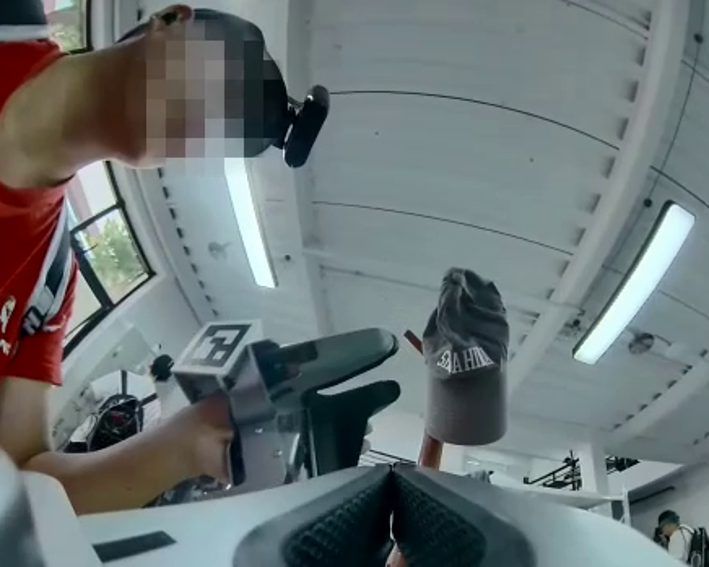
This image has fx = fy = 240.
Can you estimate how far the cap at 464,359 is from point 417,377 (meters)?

I'd say 2.46 m.

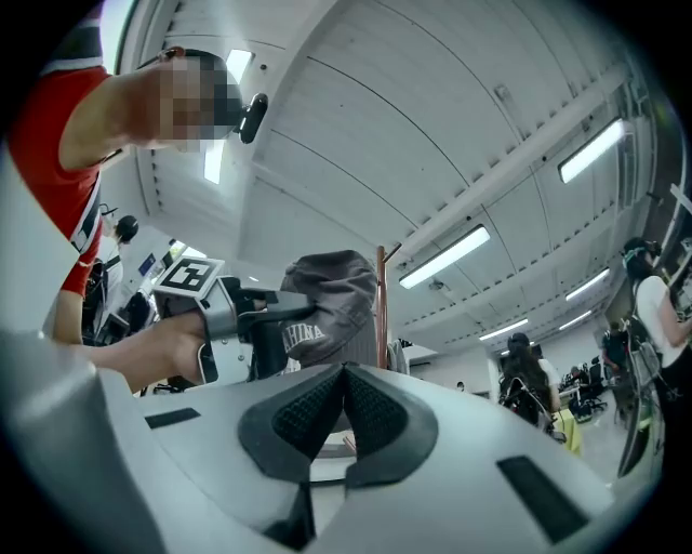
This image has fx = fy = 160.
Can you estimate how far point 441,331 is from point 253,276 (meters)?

I'd say 4.40 m.

